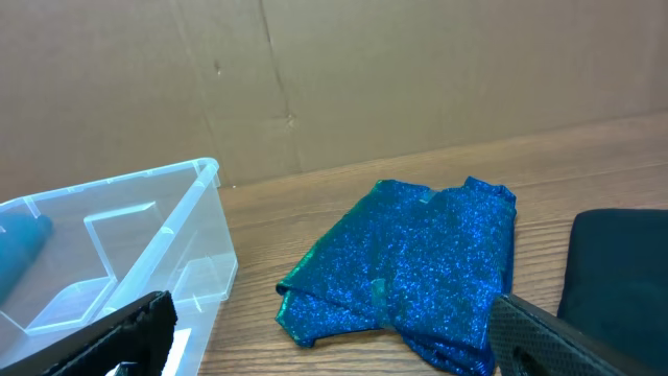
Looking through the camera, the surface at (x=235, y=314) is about 353 millimetres away.
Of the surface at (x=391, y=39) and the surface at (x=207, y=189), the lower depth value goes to the surface at (x=207, y=189).
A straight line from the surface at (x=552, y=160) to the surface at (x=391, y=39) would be 307 millimetres long.
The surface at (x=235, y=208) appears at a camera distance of 570 millimetres.
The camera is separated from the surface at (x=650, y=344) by 219 millimetres.
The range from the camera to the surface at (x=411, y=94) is 580 millimetres.
